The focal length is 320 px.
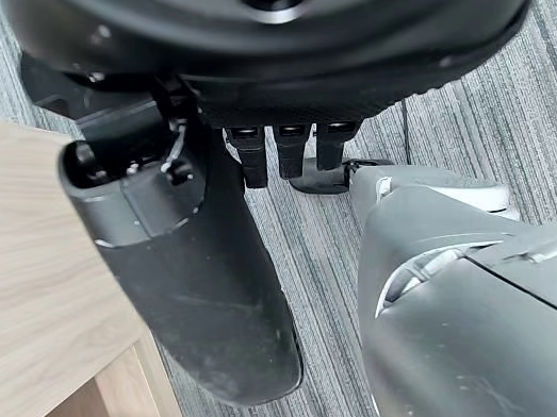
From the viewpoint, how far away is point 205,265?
7.4cm

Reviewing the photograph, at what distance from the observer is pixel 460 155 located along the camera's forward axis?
578 mm

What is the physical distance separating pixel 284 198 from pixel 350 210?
0.125 m

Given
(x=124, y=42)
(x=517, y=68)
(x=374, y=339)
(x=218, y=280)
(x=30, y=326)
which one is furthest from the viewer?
(x=517, y=68)

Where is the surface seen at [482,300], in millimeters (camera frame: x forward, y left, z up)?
(135, -82, -37)

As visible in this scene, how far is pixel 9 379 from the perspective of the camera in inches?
14.29

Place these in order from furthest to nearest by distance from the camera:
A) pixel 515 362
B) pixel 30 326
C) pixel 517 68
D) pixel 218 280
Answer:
1. pixel 517 68
2. pixel 30 326
3. pixel 515 362
4. pixel 218 280

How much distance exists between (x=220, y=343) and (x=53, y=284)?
0.500 metres

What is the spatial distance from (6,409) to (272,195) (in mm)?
480

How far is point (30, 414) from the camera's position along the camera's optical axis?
1.217 ft

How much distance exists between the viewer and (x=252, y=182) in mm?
141

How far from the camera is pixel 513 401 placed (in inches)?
3.93

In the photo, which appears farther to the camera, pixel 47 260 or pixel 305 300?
pixel 305 300

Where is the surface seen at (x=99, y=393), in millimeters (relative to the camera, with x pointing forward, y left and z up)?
(590, 342, -354)

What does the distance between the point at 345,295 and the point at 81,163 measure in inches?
23.80

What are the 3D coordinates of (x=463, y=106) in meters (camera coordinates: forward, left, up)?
(0.570, -0.311, 0.172)

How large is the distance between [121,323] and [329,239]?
41.5 cm

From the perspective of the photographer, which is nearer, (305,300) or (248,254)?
(248,254)

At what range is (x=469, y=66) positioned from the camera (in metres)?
0.064

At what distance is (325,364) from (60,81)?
68.8cm

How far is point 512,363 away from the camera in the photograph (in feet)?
0.355

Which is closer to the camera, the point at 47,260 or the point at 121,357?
the point at 47,260

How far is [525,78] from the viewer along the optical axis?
0.559 meters
